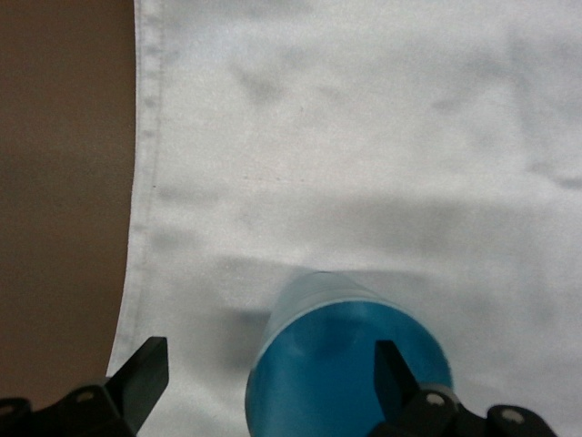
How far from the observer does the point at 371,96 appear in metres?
0.20

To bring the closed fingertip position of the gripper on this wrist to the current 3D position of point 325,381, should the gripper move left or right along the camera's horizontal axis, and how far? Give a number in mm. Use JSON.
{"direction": "right", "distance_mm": 27}

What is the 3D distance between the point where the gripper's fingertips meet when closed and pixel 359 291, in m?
0.06

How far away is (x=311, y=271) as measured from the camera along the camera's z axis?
0.20m

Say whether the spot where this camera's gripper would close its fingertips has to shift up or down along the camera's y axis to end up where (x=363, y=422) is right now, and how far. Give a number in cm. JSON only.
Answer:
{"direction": "down", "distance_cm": 3.3}

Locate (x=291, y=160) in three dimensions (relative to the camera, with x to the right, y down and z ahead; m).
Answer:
(-0.001, -0.035, 0.199)

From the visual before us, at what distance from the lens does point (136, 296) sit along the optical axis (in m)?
0.20

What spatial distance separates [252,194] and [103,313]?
111 millimetres

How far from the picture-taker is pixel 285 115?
196 mm

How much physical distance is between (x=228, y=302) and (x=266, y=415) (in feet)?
0.22

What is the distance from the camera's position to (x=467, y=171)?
20.6 centimetres

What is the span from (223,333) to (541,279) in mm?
194

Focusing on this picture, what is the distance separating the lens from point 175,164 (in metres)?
0.20

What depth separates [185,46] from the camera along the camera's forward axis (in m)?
0.18

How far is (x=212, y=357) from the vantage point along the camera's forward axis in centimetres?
20.3

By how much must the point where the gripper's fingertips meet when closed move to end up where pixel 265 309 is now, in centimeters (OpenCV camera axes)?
(-0.6, -1.2, 4.0)

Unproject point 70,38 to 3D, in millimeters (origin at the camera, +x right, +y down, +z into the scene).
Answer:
(-122, -100, 191)

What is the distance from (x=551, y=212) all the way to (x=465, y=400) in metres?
0.12

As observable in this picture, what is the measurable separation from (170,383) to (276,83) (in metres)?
0.18

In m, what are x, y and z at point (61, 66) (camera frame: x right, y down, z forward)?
(-0.127, -0.086, 0.191)

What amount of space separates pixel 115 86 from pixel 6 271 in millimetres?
122

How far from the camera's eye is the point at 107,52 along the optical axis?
0.19 meters
